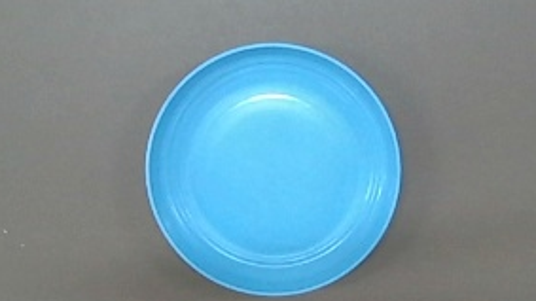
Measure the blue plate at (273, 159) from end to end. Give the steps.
True size ≈ 19.6 cm
Edge pixels: (146, 169), (400, 169)
Size in pixels = 400 - 146 = 254 px
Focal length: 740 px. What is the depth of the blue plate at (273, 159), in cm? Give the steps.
Depth = focal length · true size / size in pixels = 740 · 19.6 / 254 = 57.1 cm
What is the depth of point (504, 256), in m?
0.598
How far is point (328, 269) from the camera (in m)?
0.580
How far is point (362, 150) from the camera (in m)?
0.579
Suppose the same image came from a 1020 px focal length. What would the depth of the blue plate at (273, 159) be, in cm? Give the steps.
Depth = focal length · true size / size in pixels = 1020 · 19.6 / 254 = 78.7 cm
